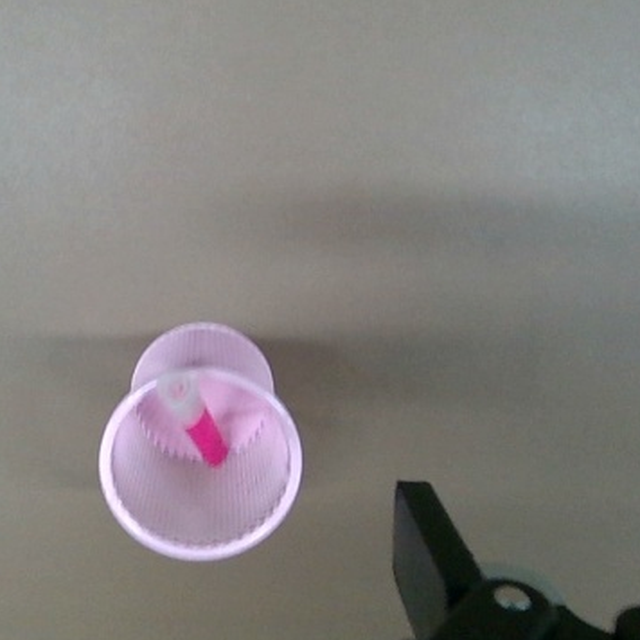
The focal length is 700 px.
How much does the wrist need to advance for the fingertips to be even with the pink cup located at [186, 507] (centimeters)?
I'd say 18 centimeters.
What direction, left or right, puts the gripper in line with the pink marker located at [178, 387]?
Left, I think.
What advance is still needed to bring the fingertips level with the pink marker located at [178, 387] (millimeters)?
130 millimeters from the fingertips.
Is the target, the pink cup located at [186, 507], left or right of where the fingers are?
Left, as far as I can tell.
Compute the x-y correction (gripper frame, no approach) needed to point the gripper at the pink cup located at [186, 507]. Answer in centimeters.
You'd move 1 centimeter to the left and 8 centimeters down.
